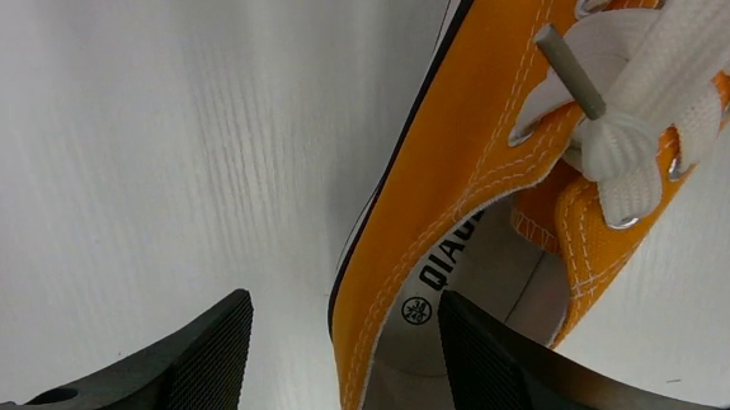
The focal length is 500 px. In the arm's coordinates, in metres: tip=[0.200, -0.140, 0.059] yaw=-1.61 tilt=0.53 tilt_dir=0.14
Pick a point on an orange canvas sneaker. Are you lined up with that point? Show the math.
Orange canvas sneaker: at (550, 218)
Going straight down, the gripper lands at: (345, 301)
Error right in the image ≈ 0.054 m
Error up in the image ≈ 0.032 m
Image right, in the arm's axes = (cos(yaw), sin(yaw)) = (cos(-1.61), sin(-1.61)) = (-0.039, -0.999)
Image up, in the arm's axes = (-sin(yaw), cos(yaw)) = (0.999, -0.039)
Move = error right × image right + error up × image up = 0.054 × (-0.039, -0.999) + 0.032 × (0.999, -0.039) = (0.030, -0.055) m
Goal = tip + move = (0.200, -0.140) + (0.030, -0.055) = (0.230, -0.195) m
Distance to move = √(0.030² + (-0.055)²) = 0.063 m
Lined up (within 0.02 m)? 0.063 ≥ 0.02, so no
